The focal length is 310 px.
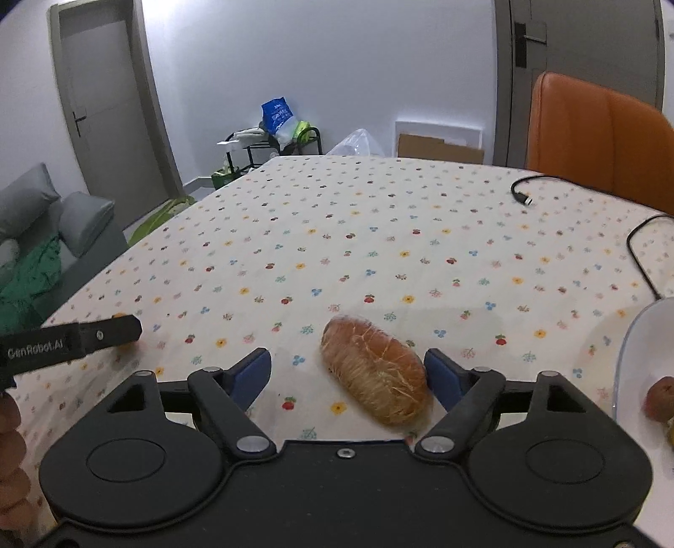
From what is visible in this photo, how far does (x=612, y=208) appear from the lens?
0.925 feet

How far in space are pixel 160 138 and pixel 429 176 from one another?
2603mm

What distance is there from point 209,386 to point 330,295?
0.465ft

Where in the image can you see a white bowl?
(635, 341)

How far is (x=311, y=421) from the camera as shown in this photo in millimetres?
146

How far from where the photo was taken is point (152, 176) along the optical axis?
89.54 inches

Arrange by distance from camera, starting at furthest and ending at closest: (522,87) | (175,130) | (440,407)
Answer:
(175,130)
(522,87)
(440,407)

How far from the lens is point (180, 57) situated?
176.5 cm

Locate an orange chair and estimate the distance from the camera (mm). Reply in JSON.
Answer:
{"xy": [598, 135], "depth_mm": 379}

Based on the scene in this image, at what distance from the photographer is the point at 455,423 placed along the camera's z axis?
6.4cm

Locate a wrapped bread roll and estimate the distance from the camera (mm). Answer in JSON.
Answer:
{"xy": [376, 375], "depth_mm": 145}

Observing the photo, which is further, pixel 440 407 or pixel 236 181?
pixel 236 181

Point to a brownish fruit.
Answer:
[660, 398]

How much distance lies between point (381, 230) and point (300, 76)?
1752 millimetres

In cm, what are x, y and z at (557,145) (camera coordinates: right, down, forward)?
(31.8, -20.2, 36.6)

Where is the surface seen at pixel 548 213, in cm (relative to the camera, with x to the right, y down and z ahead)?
(21.4, -7.0, 27.9)

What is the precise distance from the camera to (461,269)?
22.4 cm

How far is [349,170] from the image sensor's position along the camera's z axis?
407mm

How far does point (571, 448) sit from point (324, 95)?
189.5cm

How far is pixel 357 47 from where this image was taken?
1328 millimetres

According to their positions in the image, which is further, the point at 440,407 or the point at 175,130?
the point at 175,130
